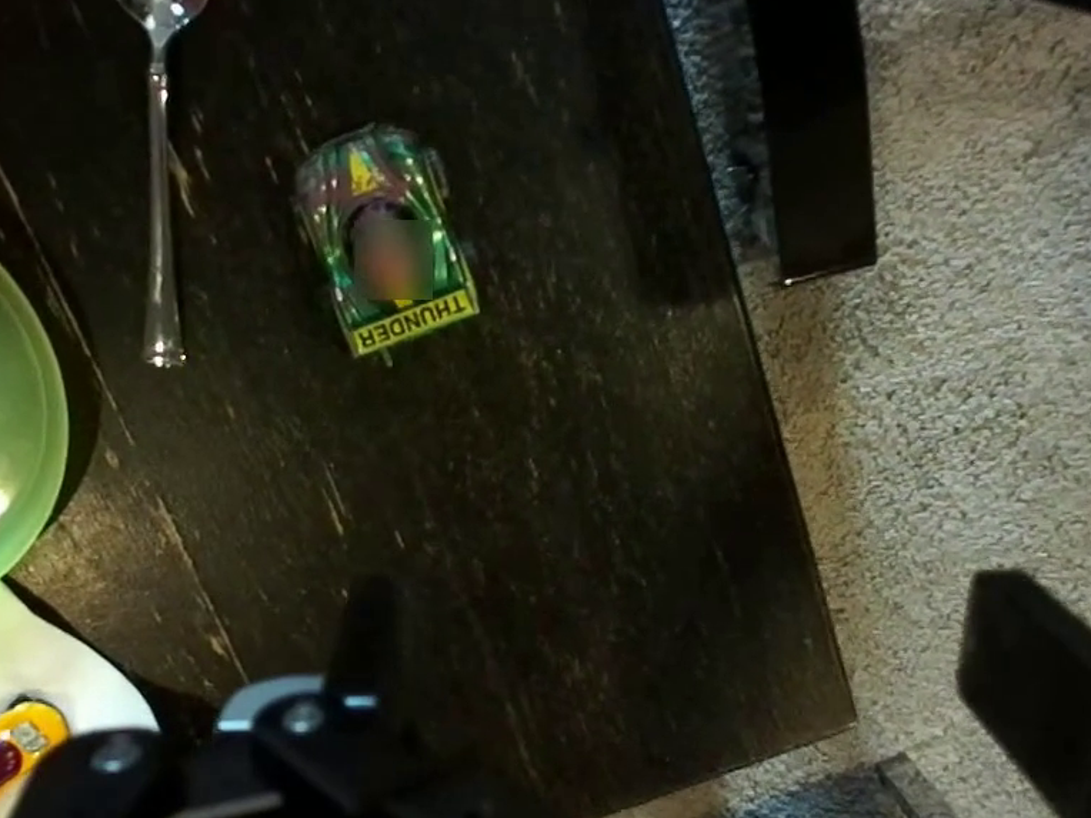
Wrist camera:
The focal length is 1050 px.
How much length does the toy car at (373,176) have (millimetres)? Tell me briefly.
Around 82 mm long.
I'm curious how wide the toy car at (373,176) is. Report lengths in millimetres. Answer in a sentence.
It's about 50 mm across.
